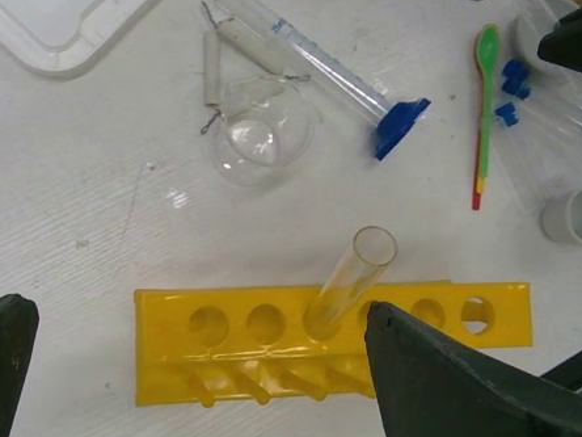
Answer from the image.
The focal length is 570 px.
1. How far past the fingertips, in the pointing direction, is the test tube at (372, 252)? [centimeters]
That'd be 6.1 cm.
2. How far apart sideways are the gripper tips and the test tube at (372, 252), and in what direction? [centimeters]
6.7 cm right.
